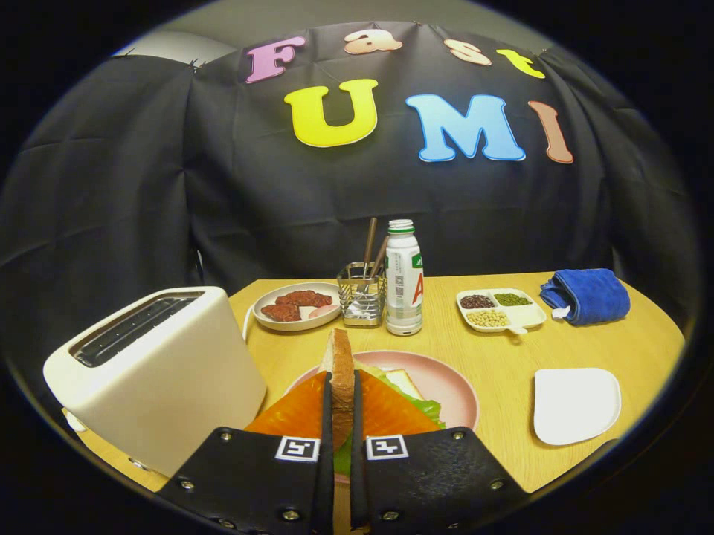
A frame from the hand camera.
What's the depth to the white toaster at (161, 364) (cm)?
The camera is 11.2 cm from the white toaster at (161, 364).
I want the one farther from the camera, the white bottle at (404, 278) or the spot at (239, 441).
Probably the white bottle at (404, 278).
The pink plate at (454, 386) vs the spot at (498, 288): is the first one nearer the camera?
Yes.
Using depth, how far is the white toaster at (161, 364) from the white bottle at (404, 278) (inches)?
12.8 in
